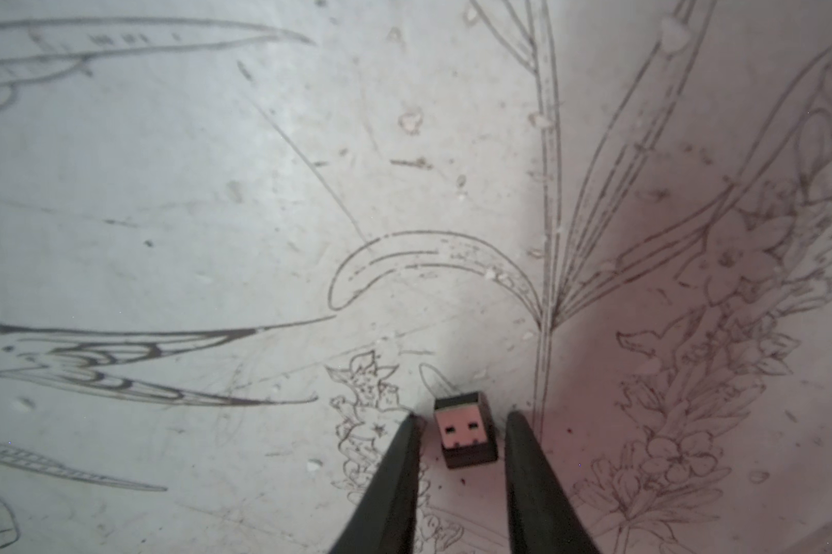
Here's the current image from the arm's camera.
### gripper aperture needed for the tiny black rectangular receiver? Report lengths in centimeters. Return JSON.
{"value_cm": 1.4}

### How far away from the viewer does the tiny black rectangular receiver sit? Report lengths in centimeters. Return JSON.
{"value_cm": 9.0}

